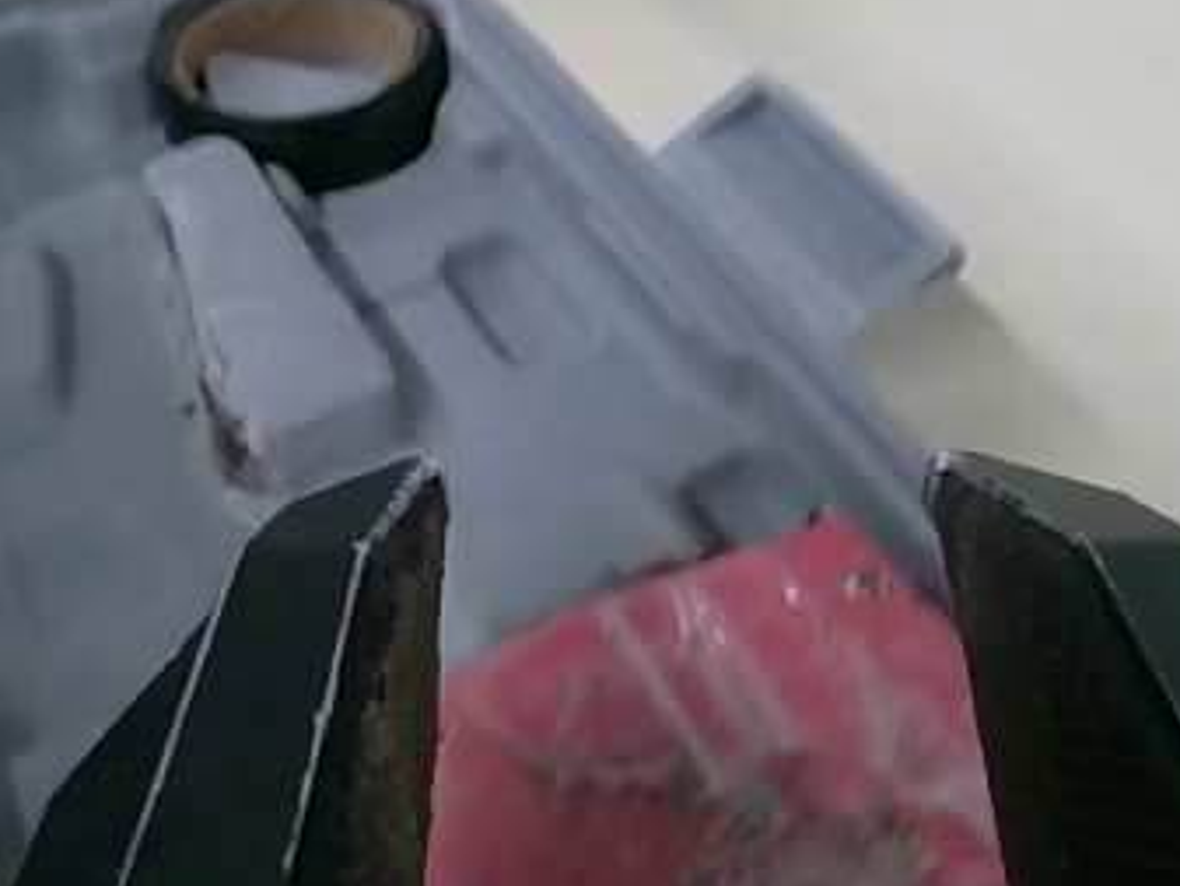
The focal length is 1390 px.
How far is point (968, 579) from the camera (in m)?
0.104
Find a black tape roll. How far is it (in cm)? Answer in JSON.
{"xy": [334, 148], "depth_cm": 19.4}
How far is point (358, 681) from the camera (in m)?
0.069
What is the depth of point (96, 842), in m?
0.063
